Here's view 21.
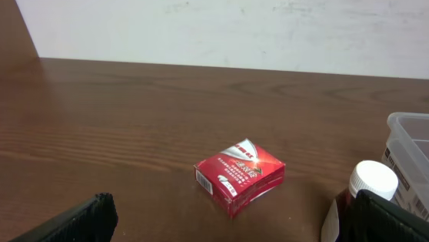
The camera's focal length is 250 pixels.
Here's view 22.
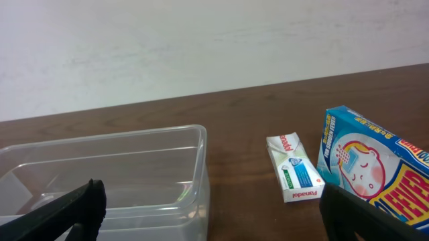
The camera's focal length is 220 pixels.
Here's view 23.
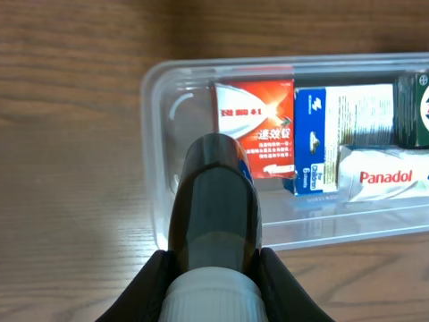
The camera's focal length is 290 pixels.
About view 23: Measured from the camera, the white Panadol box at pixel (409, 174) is 25.8 cm away.
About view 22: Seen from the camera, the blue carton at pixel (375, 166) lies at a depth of 20.9 cm.
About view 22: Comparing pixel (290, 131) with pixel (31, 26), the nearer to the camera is pixel (290, 131).
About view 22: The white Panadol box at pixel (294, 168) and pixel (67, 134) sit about 51.3 cm from each other.
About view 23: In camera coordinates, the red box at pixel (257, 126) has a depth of 24.6 cm.
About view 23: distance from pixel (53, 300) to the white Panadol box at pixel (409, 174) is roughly 36.0 cm
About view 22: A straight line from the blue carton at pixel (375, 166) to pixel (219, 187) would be 18.6 cm long.
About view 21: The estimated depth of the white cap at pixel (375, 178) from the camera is 17.6 cm.
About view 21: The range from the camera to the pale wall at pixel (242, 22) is 56.9 cm.
